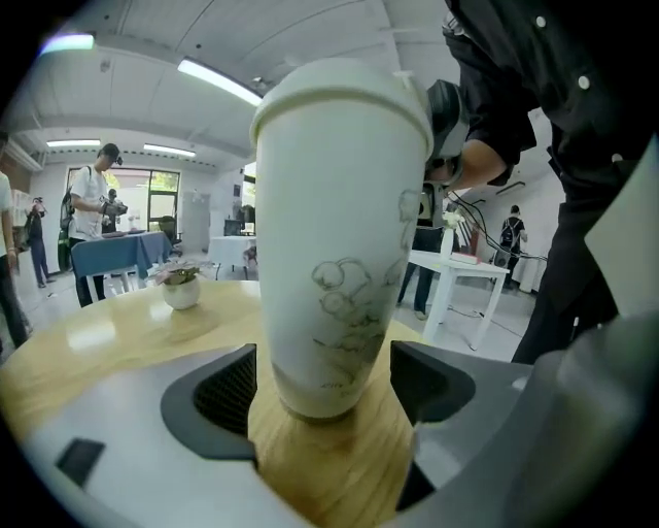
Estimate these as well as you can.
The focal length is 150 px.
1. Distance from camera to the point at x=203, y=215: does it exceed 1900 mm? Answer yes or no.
Yes
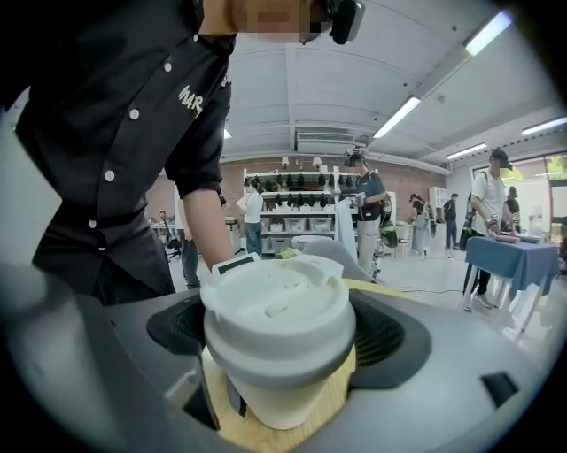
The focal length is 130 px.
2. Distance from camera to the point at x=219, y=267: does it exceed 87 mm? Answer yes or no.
Yes
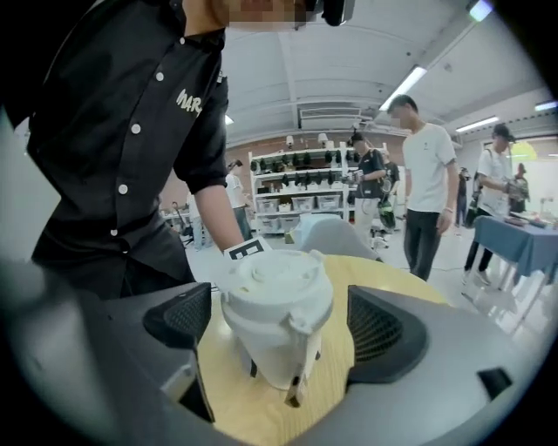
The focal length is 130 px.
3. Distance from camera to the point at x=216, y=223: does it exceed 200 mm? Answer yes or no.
Yes
